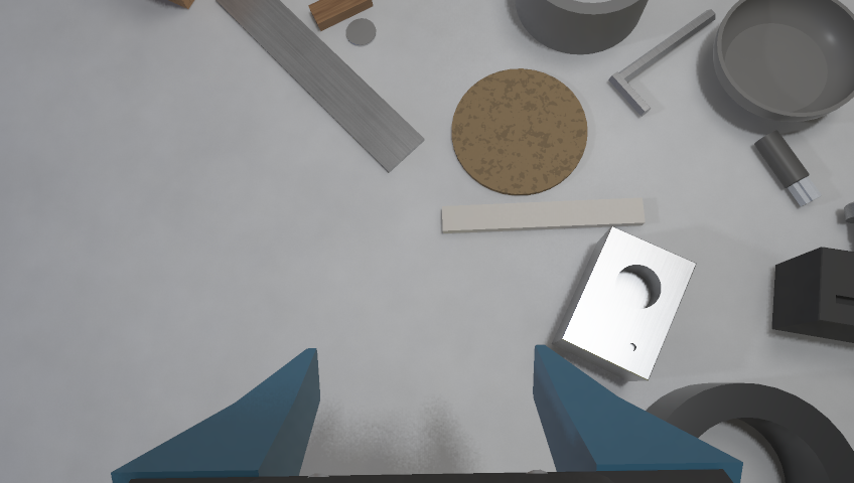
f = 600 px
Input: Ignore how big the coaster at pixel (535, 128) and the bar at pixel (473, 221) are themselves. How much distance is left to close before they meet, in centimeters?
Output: Approximately 0.7 cm.
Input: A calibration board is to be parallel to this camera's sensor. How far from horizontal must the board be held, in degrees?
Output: Approximately 14 degrees.
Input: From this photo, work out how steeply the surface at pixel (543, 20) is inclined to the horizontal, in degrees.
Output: Approximately 90 degrees.
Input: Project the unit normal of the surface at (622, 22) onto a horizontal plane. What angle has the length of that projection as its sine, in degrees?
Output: Approximately 90 degrees.
